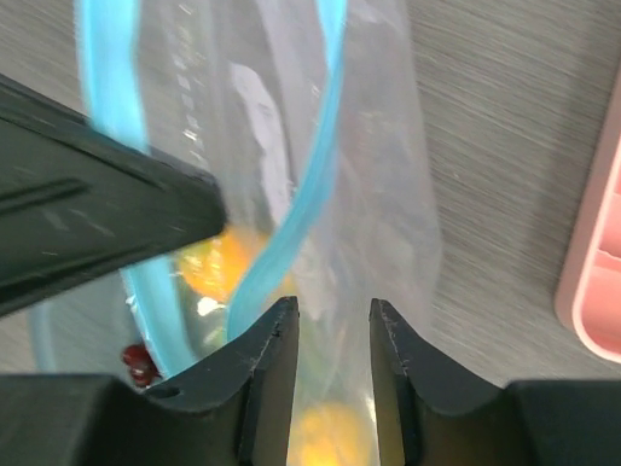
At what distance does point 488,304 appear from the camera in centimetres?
37.1

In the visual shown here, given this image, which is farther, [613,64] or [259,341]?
[613,64]

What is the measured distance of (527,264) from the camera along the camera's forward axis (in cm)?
36.8

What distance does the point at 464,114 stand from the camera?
0.391 meters

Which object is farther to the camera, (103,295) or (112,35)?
(103,295)

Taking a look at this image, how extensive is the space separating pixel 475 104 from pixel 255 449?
0.372 m

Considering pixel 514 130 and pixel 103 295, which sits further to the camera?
pixel 103 295

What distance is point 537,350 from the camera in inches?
14.15

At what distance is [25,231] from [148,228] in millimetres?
28

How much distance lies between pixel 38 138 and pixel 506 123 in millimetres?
357

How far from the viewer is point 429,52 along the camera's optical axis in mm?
403

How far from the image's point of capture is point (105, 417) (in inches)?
1.48

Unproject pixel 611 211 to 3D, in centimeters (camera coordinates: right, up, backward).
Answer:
(23.6, 1.7, -35.5)

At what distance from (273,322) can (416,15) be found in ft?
1.223

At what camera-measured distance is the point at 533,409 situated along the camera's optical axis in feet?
0.109

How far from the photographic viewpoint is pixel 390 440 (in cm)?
9.0

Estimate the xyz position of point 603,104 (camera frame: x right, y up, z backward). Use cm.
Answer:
(23.4, 10.3, -36.6)
